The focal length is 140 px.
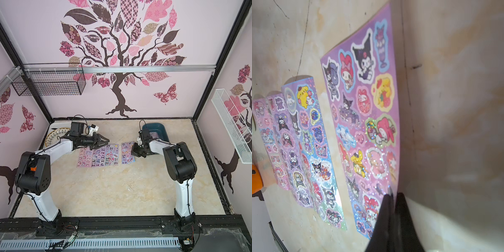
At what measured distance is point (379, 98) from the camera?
89mm

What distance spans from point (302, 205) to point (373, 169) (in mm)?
204

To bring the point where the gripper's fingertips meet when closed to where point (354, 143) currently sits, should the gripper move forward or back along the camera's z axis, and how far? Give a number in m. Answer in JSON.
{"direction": "forward", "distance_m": 0.025}

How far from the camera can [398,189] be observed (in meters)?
0.104

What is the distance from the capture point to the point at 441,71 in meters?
0.065

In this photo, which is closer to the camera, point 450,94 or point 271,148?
point 450,94

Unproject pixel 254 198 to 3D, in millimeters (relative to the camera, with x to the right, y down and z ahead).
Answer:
(-472, 263, 610)

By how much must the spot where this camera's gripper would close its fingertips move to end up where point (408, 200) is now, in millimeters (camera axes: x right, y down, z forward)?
(11, 2, 4)

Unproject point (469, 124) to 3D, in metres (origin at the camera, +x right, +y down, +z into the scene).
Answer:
(0.043, -0.001, 0.062)

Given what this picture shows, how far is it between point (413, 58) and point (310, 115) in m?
0.127

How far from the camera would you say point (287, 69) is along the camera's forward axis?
0.584 ft

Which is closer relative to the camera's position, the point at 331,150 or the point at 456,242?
the point at 456,242

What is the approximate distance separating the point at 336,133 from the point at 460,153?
107mm

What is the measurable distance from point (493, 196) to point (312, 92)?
16.1cm

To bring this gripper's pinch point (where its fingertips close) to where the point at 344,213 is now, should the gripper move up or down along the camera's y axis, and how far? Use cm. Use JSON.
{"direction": "down", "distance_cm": 4.7}

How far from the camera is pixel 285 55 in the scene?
172mm

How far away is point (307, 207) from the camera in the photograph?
0.805 ft

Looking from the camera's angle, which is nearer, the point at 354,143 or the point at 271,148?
the point at 354,143

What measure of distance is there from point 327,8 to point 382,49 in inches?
2.59

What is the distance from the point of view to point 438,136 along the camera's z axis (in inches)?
2.92

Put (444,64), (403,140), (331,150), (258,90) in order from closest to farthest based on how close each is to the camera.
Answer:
(444,64)
(403,140)
(331,150)
(258,90)

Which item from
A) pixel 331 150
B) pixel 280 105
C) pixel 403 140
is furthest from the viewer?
pixel 280 105

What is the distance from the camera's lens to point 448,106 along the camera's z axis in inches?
2.62

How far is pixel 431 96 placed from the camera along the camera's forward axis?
2.80 inches

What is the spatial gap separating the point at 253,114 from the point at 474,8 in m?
0.446

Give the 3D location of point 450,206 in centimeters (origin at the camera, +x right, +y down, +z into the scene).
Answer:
(4.2, 4.3, 7.9)

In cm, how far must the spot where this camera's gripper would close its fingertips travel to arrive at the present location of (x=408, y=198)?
1.2
